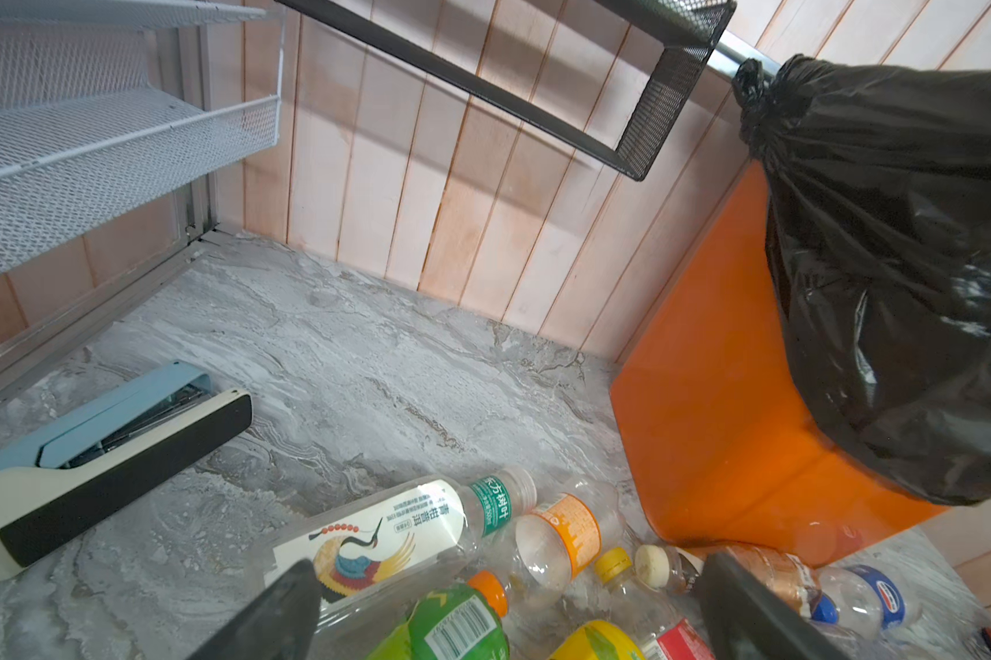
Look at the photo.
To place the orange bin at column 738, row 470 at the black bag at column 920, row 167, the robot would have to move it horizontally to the right in the image.
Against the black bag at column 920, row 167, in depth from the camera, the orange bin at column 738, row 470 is farther.
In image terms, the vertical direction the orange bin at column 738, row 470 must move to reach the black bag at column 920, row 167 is up.
